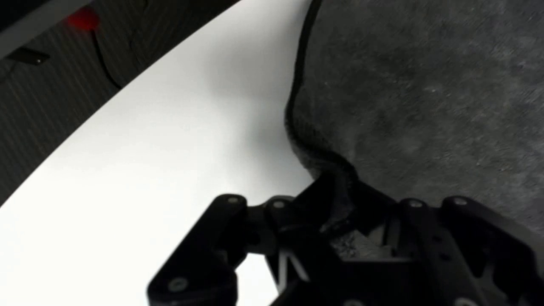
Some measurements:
(1) What's the distance between the dark hem near (299, 63) and the spot at pixel (246, 86), in centimetres? Format: JSON
Solution: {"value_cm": 4.3}
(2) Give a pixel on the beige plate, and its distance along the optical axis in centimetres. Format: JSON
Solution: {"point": null, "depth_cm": null}
